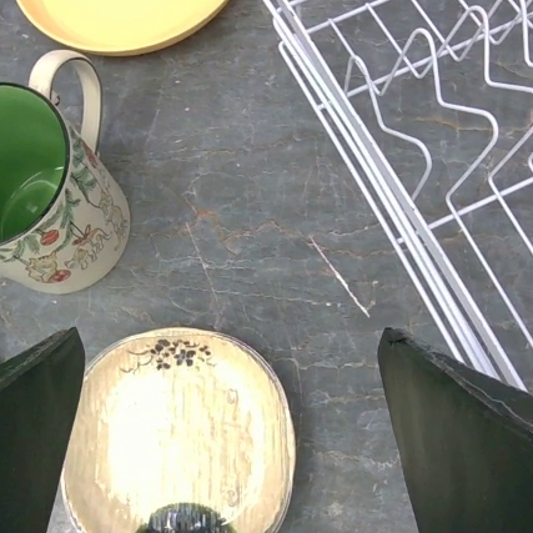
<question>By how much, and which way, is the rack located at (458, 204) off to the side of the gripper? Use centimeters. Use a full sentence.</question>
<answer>Laterally, the rack located at (458, 204) lies away from the gripper tips by 15.5 cm to the right.</answer>
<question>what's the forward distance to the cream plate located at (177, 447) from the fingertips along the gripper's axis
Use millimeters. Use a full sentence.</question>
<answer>In the gripper's forward direction, the gap from the tips to the cream plate located at (177, 447) measures 55 mm.</answer>
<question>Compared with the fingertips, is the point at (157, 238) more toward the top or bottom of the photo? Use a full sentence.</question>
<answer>The point at (157, 238) is closer to the top edge than the fingertips.</answer>
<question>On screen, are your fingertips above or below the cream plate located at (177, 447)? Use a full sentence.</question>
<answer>The fingertips appear above the cream plate located at (177, 447) in the 2D image.</answer>
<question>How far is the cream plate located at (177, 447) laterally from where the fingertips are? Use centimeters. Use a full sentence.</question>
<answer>Measured sideways from the fingers, the position of the cream plate located at (177, 447) is 3.6 cm to the left.</answer>
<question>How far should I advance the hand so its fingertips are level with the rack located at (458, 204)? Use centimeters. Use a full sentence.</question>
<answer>In the pointing direction, the distance still to close between the jaws and the rack located at (458, 204) is 19.3 cm.</answer>
